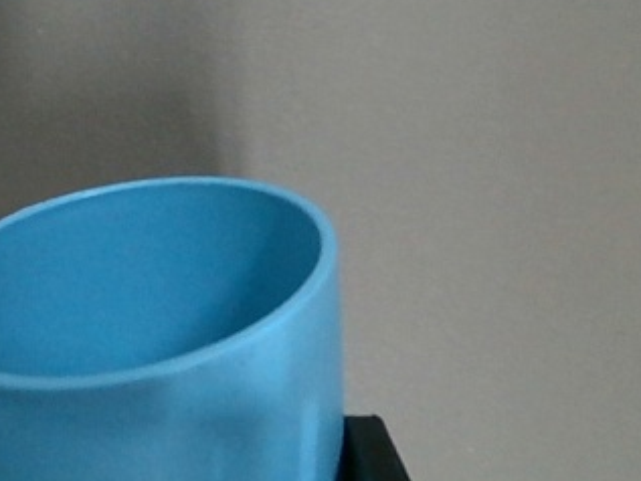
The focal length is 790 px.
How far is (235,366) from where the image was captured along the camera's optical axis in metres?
0.126

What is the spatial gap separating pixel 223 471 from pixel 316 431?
0.021 m

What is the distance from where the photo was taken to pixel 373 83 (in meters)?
0.230

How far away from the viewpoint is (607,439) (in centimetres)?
26.7

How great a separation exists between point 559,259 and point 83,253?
149mm

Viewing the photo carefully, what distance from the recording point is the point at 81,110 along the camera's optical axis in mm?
204

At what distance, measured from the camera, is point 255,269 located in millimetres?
179

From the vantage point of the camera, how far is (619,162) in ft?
0.846

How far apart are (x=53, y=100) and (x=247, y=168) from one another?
57mm

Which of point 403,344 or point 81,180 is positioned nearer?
point 81,180

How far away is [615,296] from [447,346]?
0.058 meters

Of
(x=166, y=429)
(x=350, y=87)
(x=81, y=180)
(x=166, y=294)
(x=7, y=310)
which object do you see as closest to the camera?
(x=166, y=429)

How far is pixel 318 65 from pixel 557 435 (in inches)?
5.40

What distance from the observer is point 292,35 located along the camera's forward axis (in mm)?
220

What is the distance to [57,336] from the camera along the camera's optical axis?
17.5 centimetres

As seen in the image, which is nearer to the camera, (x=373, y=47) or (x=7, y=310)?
(x=7, y=310)

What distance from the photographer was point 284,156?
22.4 cm

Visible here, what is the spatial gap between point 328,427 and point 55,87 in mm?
117

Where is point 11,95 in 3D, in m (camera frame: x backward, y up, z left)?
(-0.198, 0.038, 0.082)

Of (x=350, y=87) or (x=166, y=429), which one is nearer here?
(x=166, y=429)

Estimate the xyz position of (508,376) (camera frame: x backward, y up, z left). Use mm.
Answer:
(-254, -41, -56)

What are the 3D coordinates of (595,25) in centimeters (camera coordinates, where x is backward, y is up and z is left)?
(-25.0, 6.7, -8.4)

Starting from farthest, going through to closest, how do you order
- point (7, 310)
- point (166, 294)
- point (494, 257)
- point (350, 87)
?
point (494, 257), point (350, 87), point (166, 294), point (7, 310)
